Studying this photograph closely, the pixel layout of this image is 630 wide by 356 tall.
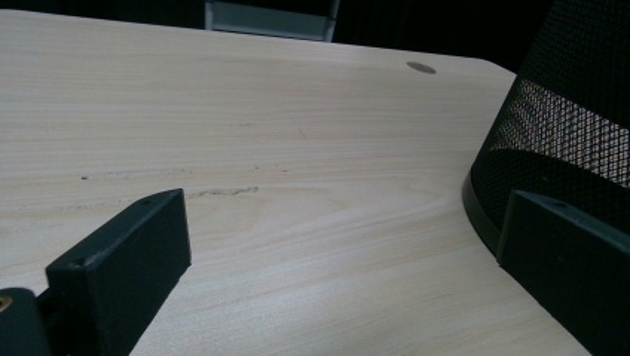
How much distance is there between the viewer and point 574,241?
6.8cm

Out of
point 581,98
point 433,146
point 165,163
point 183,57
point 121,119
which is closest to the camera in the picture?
point 581,98

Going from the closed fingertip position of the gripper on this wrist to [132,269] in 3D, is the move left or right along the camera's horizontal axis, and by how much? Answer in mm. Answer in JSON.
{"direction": "left", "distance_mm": 46}

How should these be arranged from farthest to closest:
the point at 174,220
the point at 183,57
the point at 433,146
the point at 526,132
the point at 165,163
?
the point at 183,57, the point at 433,146, the point at 165,163, the point at 526,132, the point at 174,220

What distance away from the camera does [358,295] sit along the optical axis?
0.536 ft

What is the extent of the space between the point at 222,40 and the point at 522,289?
1.391ft

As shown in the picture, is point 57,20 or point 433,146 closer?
point 433,146

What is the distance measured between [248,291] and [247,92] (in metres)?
0.219

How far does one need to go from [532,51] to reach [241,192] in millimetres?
202

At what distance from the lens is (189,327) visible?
135 millimetres

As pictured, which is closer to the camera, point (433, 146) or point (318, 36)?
point (433, 146)

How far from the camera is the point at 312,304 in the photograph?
0.154m

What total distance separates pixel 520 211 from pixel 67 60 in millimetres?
377

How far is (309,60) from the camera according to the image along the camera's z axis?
1.427 ft

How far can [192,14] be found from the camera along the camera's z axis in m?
1.807

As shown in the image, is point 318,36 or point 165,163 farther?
point 318,36

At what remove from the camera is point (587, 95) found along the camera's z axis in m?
0.157

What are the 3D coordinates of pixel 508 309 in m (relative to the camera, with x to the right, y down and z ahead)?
(0.106, 0.072, 0.174)

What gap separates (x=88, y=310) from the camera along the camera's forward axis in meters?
0.055

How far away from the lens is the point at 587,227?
67 millimetres

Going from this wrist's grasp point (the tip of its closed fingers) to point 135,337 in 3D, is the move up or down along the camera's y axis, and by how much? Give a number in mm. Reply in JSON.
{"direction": "down", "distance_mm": 25}

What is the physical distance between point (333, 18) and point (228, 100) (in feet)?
5.499

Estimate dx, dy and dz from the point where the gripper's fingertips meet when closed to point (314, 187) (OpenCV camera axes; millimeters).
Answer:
(-10, -1, 111)

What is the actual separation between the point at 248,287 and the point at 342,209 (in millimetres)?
82

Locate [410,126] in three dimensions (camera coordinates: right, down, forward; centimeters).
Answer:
(9.9, -5.3, 33.4)

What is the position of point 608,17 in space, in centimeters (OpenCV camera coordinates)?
(13.7, -7.5, 15.0)

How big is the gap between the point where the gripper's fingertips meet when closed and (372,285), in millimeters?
77
